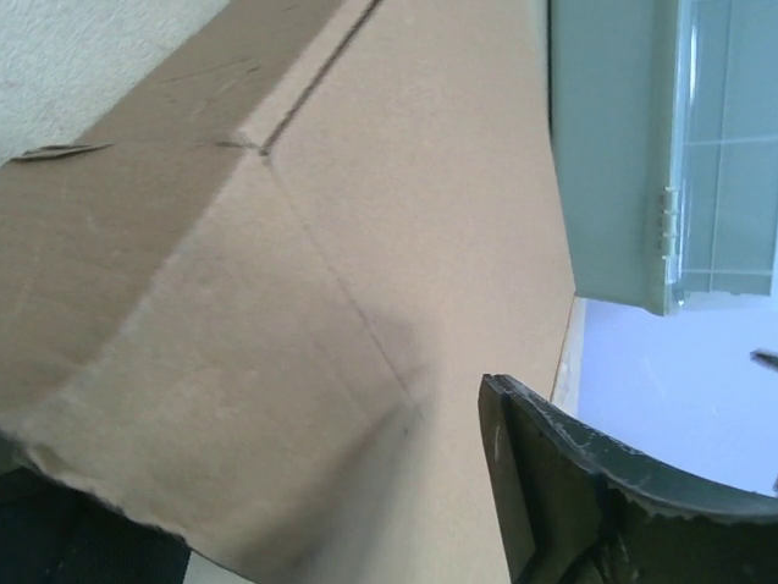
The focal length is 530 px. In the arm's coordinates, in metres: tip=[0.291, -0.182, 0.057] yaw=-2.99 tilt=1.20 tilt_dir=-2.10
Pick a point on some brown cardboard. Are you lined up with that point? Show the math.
Brown cardboard: pixel (232, 292)
Where the gripper would land if lowered straight down: (358, 383)
Error right in the image ≈ -0.060 m
Error up in the image ≈ 0.027 m
Image right, in the arm's axes = (cos(yaw), sin(yaw)) = (cos(-2.99), sin(-2.99)) = (-0.989, -0.151)
Image up, in the arm's axes = (-sin(yaw), cos(yaw)) = (0.151, -0.989)
Move = error right × image right + error up × image up = -0.060 × (-0.989, -0.151) + 0.027 × (0.151, -0.989) = (0.063, -0.018) m
Target = tip + move = (0.291, -0.182) + (0.063, -0.018) = (0.354, -0.200) m
Length of the move = √(0.063² + (-0.018)²) = 0.066 m
Lined up (within 0.02 m)? 0.066 ≥ 0.02, so no
